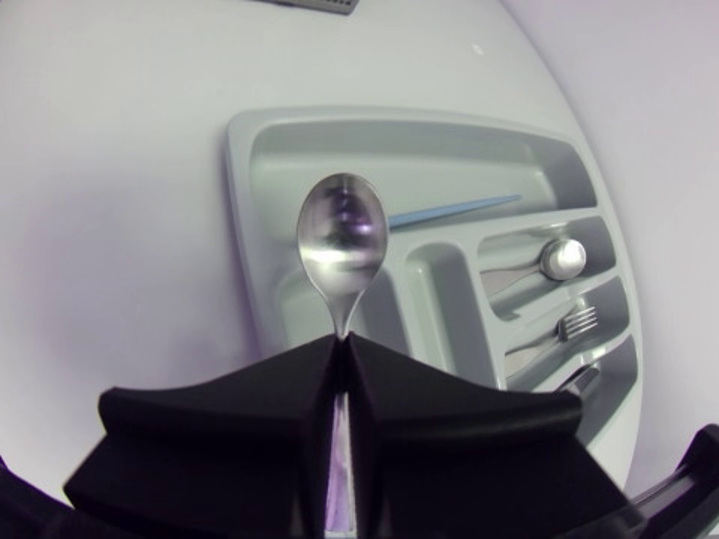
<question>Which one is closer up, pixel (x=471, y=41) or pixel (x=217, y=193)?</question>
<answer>pixel (x=217, y=193)</answer>
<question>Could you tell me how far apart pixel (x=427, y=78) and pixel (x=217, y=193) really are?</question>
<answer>9.7 inches</answer>
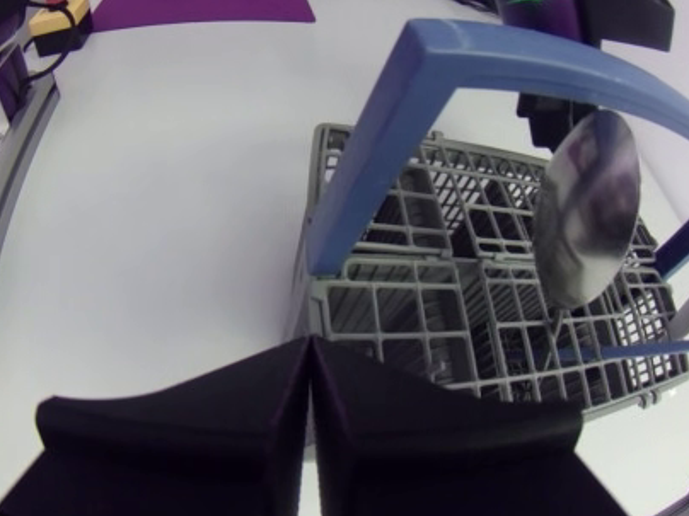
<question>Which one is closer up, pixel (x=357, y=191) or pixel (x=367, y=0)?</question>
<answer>pixel (x=357, y=191)</answer>
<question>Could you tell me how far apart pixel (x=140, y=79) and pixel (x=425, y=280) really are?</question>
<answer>15.0 inches</answer>
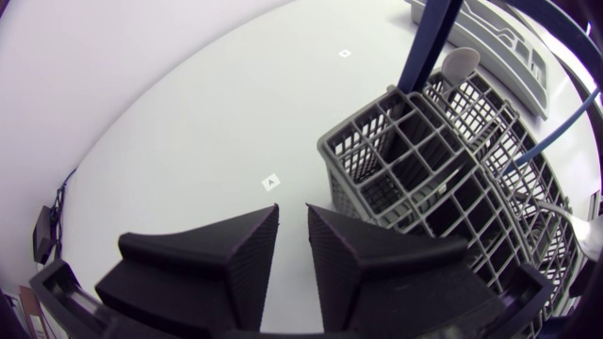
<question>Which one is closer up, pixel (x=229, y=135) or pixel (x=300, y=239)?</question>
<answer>pixel (x=300, y=239)</answer>
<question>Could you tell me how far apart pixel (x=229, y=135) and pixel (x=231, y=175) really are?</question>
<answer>2.4 inches</answer>
